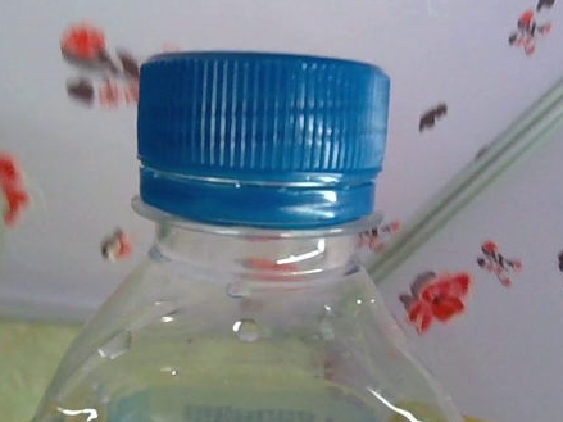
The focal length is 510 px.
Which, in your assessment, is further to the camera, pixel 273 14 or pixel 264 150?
pixel 273 14

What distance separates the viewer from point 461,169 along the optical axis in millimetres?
779

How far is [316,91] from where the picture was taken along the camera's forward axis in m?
0.070

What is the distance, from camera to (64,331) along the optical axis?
543 mm

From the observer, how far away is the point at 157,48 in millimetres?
426

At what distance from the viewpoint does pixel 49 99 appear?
0.411 metres

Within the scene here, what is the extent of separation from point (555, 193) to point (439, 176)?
15.3 centimetres

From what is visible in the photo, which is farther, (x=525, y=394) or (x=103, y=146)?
(x=525, y=394)

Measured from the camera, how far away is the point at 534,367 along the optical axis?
68.2 centimetres

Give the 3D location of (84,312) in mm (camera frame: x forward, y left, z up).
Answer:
(585, 238, -122)

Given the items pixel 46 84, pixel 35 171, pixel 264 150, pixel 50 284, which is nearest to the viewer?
pixel 264 150

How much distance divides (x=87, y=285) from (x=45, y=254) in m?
0.079

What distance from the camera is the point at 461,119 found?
0.689 m

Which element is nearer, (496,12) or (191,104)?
(191,104)

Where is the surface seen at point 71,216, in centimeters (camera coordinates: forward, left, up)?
(50.2, 21.6, -0.5)

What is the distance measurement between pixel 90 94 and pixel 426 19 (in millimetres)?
345

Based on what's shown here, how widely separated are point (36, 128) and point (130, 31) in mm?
117

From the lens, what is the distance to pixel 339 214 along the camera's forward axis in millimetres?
73

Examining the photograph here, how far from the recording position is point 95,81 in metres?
0.420

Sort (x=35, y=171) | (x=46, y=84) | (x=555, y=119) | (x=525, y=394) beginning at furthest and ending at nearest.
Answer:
(x=555, y=119) → (x=525, y=394) → (x=35, y=171) → (x=46, y=84)

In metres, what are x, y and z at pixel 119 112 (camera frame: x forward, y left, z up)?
(0.450, 0.146, 0.089)

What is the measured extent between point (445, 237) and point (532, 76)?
0.254 meters

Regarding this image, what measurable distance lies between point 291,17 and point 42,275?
1.230 feet
